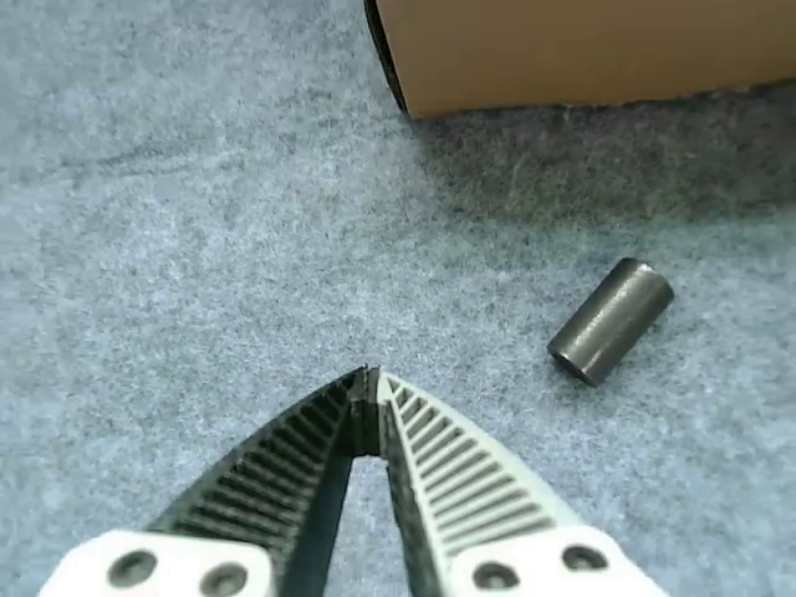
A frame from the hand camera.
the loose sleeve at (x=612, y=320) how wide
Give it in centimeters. Somewhere near 1.6 centimeters.
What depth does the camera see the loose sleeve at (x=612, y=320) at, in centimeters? Around 15.1 centimeters.
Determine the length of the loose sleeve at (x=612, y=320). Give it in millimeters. Somewhere around 35 millimeters.
